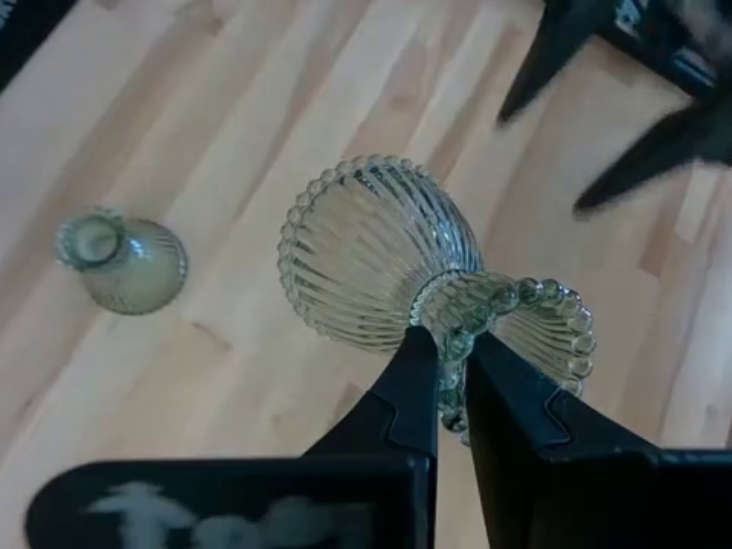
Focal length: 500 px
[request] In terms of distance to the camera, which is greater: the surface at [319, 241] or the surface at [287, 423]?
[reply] surface at [287, 423]
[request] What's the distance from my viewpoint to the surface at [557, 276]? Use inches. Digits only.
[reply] 16.6
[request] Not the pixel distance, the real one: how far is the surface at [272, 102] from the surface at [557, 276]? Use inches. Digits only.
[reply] 11.0
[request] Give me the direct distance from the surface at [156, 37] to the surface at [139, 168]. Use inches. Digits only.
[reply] 4.3
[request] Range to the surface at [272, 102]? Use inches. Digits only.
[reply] 16.0
